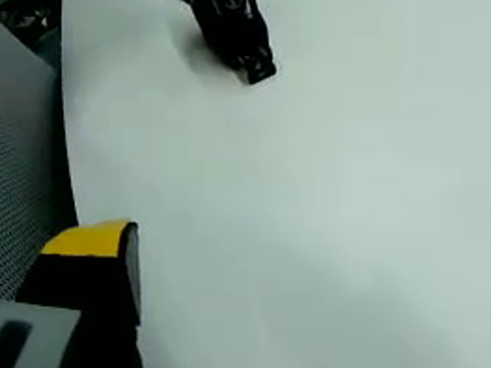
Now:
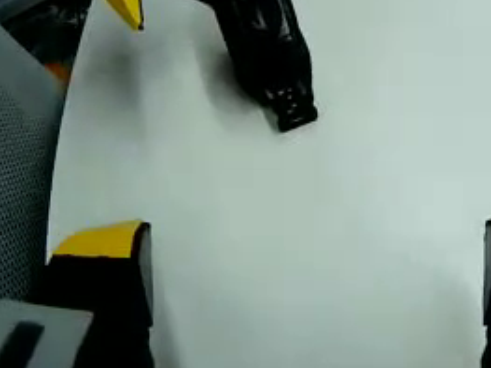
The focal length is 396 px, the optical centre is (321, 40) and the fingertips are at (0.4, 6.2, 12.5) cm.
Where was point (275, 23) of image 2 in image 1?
[242, 4]
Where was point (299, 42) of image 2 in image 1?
[258, 18]
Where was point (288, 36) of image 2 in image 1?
[250, 14]
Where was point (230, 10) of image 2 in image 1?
out of view
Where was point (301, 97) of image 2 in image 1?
[263, 57]
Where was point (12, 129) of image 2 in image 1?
[20, 112]
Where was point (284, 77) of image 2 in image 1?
[249, 46]
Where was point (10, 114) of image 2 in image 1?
[17, 99]
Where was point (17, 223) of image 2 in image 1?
[31, 195]
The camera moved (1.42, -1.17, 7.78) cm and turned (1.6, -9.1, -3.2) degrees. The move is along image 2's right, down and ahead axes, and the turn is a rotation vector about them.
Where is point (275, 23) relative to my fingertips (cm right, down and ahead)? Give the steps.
In image 1: (242, 4)
Lens distortion: too large to triangulate
Depth by eye ≈ 22.8 cm
Right of the camera = (x − centre x) × depth ÷ focal length = (275 − 321) × 22.8 ÷ 396 = -2.6 cm
Down from the camera = (y − centre y) × depth ÷ focal length = (23 − 40) × 22.8 ÷ 396 = -1.0 cm
From the fingertips = (right, down, depth) − fingertips = (-2.6, -1.0, 22.8) − (0.4, 6.2, 12.5) = (-3.0, -7.2, 10.3) cm
Between the fingers? no
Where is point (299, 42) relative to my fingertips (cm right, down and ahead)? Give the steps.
In image 1: (258, 18)
Lens distortion: small
Corrected for the turn = (258, 18) rotated by (-1.6, 9.1, 3.2) degrees = (322, 28)
Disparity in x = 322 − 299 = 23 px
Pixels from centre = 322 − 321 = 1 px
Depth = (focal length × move right − pixels from centre × move ahead) ÷ disparity = (396 × 1.42 − 1 × 7.78) ÷ 23 = (562.32 − 7.78) ÷ 23 = 554.54 ÷ 23 = 24.1 cm
Right of the camera = (x − centre x) × depth ÷ focal length = (299 − 321) × 24.1 ÷ 396 = -1.3 cm
Down from the camera = (y − centre y) × depth ÷ focal length = (42 − 40) × 24.1 ÷ 396 = 0.1 cm
From the fingertips = (right, down, depth) − fingertips = (-1.3, 0.1, 24.1) − (0.4, 6.2, 12.5) = (-1.7, -6.1, 11.6) cm
Between the fingers? no
